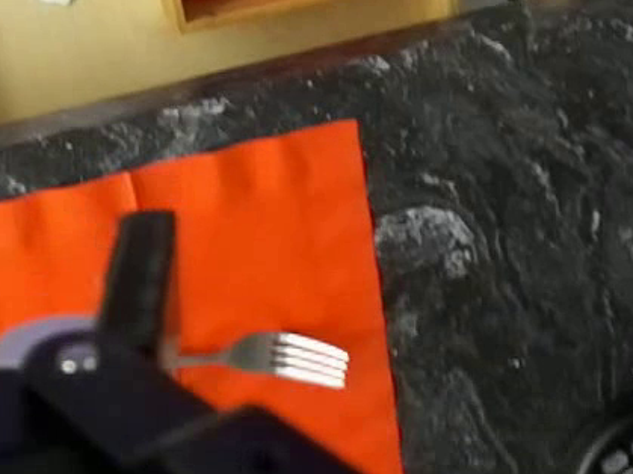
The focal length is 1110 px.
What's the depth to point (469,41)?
The camera is 57.8cm from point (469,41).

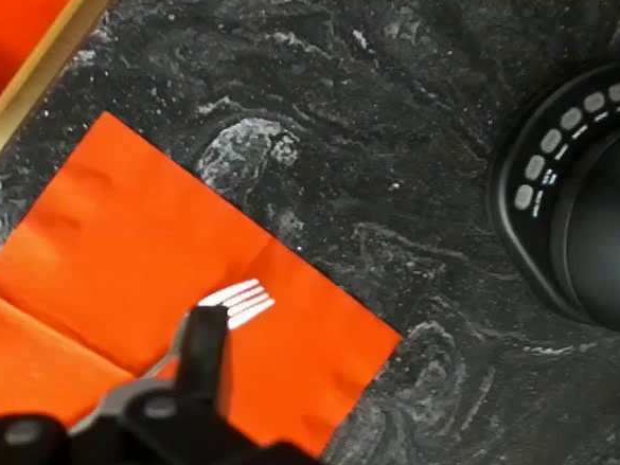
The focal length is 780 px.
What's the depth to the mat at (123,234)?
The camera is 45.8cm from the mat at (123,234).

